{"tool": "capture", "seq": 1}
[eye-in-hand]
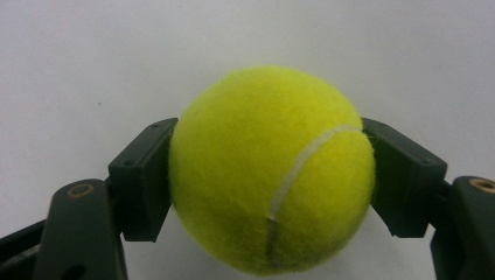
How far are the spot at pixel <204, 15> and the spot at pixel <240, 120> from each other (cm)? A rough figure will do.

8 cm

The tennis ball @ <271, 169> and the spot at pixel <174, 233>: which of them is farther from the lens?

The spot at pixel <174, 233>

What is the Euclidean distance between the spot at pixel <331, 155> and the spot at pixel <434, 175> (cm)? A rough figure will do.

3 cm

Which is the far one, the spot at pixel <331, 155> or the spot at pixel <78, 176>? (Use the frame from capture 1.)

The spot at pixel <78, 176>

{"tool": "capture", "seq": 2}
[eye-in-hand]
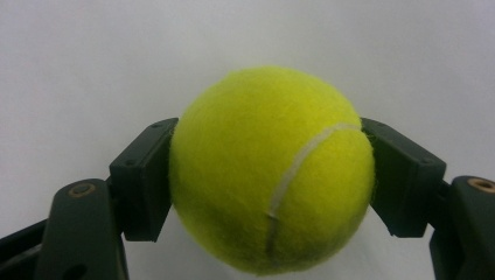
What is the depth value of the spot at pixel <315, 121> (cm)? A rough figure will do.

7 cm

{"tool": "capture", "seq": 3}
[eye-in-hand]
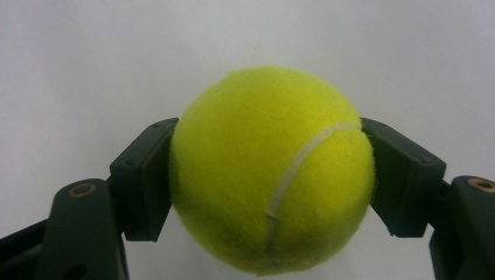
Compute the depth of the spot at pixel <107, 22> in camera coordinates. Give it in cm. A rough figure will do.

16 cm

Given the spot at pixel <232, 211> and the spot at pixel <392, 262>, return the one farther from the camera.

The spot at pixel <392, 262>

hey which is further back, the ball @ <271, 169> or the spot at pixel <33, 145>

The spot at pixel <33, 145>

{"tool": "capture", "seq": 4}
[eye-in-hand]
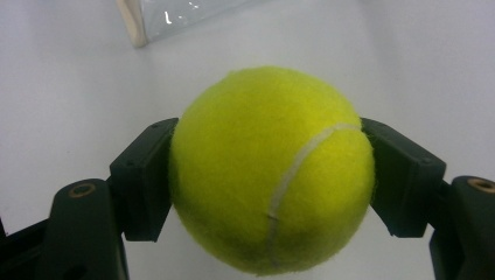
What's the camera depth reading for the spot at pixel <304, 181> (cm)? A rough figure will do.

6 cm

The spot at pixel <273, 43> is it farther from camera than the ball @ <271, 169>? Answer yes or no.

Yes

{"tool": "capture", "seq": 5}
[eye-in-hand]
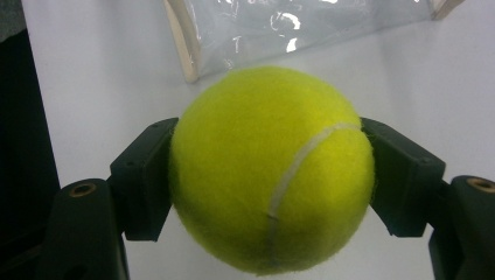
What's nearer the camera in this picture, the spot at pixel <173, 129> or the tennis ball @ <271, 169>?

The tennis ball @ <271, 169>

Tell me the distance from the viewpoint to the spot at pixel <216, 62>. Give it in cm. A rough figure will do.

25 cm

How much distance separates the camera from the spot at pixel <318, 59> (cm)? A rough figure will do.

24 cm

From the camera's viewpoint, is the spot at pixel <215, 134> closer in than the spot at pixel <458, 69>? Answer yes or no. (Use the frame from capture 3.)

Yes

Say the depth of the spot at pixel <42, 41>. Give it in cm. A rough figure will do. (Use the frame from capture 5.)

26 cm

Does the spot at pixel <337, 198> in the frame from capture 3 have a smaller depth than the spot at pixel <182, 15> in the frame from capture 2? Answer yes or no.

Yes

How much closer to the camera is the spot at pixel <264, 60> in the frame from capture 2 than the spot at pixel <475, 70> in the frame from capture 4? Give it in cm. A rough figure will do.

7 cm

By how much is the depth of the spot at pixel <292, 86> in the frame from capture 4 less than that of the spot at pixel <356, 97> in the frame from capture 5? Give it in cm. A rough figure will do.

16 cm

